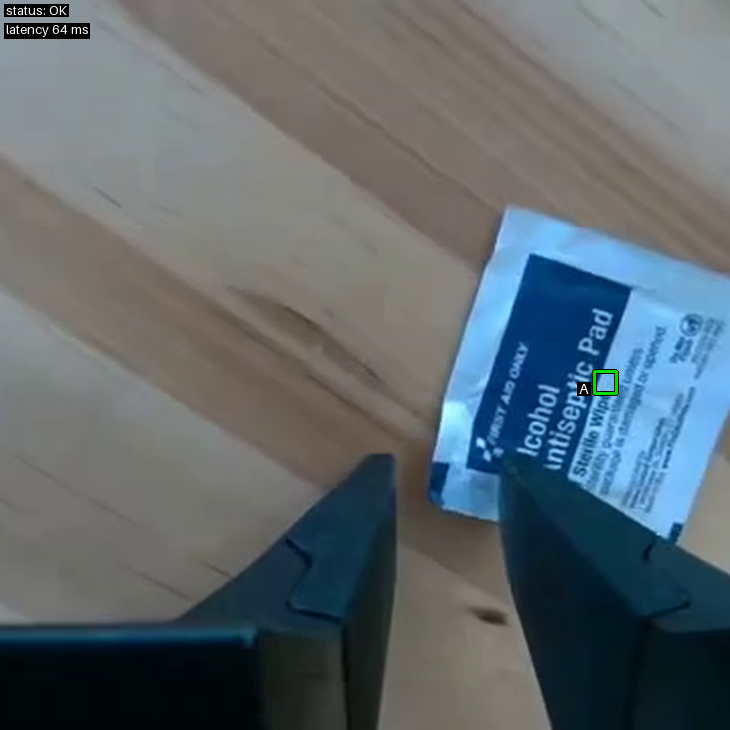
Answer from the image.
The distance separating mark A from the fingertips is 3 cm.
